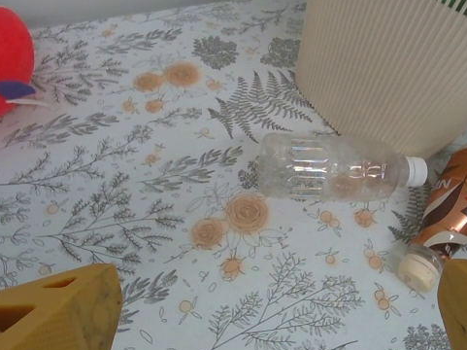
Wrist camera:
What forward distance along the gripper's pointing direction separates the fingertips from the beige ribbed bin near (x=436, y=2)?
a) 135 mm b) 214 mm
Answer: b
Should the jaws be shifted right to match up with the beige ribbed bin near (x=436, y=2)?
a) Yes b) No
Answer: a
